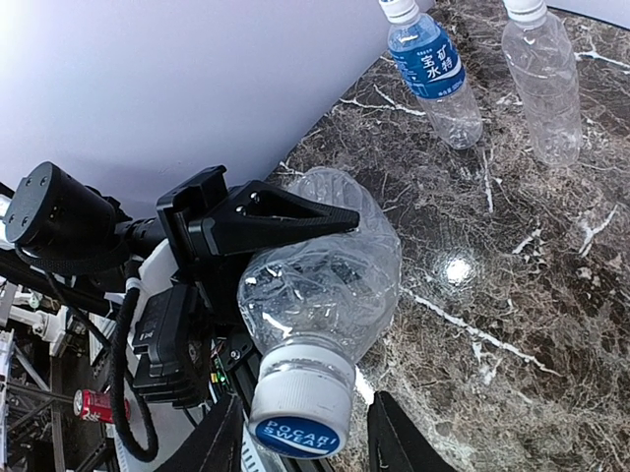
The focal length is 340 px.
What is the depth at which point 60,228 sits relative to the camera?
0.158 metres

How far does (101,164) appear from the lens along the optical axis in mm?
495

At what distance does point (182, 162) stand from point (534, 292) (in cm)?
56.0

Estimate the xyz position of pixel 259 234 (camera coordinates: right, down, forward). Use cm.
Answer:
(-2.3, -0.1, 16.7)

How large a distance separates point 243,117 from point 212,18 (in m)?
0.189

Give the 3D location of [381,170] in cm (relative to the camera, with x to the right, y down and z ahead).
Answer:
(10.5, -9.2, 45.2)

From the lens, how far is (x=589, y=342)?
0.217 meters

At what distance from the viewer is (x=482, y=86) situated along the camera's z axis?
0.399 m

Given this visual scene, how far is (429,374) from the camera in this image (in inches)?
11.92

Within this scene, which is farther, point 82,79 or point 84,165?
point 84,165

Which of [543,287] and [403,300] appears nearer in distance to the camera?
[543,287]

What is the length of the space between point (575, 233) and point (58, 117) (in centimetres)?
70.5

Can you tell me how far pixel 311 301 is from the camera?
0.398ft

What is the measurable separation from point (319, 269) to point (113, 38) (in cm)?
50.6

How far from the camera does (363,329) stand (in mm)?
122

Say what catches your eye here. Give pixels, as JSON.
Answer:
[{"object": "clear unlabelled bottle", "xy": [330, 270]}]

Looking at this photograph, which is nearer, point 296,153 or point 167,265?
point 167,265

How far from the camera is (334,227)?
162 millimetres
